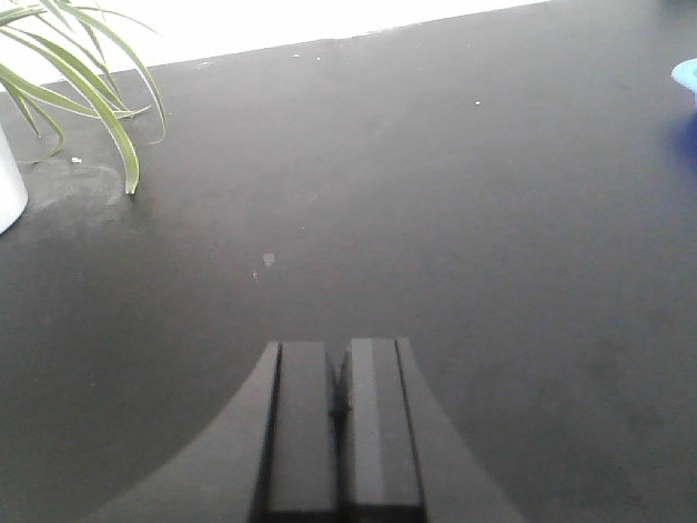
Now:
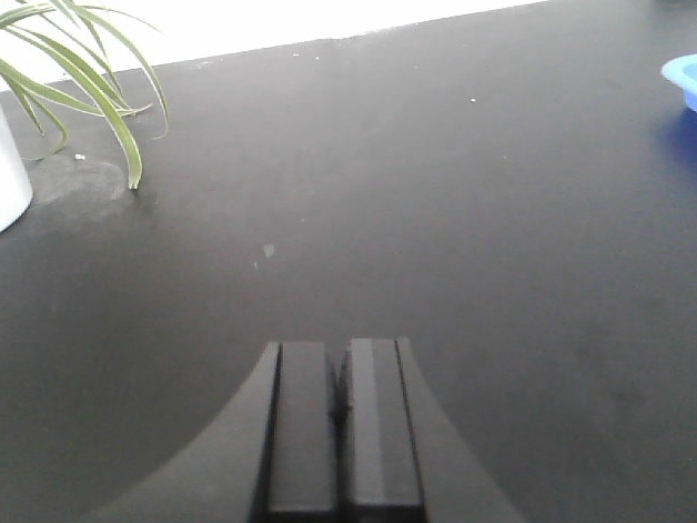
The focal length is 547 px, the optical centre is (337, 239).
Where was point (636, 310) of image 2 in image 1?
[651, 325]
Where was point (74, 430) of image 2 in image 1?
[66, 449]
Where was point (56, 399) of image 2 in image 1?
[47, 416]
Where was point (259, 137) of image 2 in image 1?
[259, 140]
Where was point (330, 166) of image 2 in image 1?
[331, 170]
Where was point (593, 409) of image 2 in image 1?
[608, 431]
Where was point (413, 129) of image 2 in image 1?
[416, 132]
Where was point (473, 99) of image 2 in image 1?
[478, 102]
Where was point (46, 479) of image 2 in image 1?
[36, 502]
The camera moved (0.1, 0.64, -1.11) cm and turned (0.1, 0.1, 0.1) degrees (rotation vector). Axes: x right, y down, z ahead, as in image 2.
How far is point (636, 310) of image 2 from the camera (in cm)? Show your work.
Same point in image 1: (651, 325)
Lens distortion: small
Corrected for the turn = (651, 325) rotated by (-0.1, -0.1, -0.1) degrees = (650, 325)
Shift in y = 325 − 310 = 15 px
Pixels from centre = 325 − 239 = 86 px
Depth = (focal length × move down − pixels from centre × move ahead) / shift = (547 × 0.64 − 86 × (-1.11)) / 15 = (350.08 − (-95.46)) / 15 = 445.54 / 15 = 29.7 cm
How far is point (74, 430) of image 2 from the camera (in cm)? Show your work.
Same point in image 1: (66, 449)
Lens distortion: small
Corrected for the turn = (66, 449) rotated by (-0.1, -0.1, -0.1) degrees = (65, 451)
Shift in y = 451 − 430 = 21 px
Pixels from centre = 451 − 239 = 212 px
Depth = (focal length × move down − pixels from centre × move ahead) / shift = (547 × 0.64 − 212 × (-1.11)) / 21 = (350.08 − (-235.32)) / 21 = 585.4 / 21 = 27.9 cm
